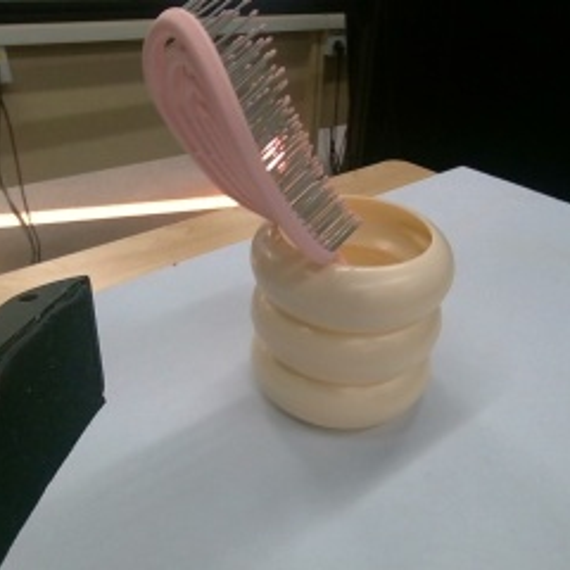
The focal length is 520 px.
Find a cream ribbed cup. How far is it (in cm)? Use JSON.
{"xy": [345, 314], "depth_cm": 22.9}
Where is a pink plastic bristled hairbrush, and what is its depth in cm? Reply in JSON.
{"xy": [212, 77], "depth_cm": 16.4}
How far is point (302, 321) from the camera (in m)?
0.246
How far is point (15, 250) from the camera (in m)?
1.552
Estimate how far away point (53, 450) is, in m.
0.077
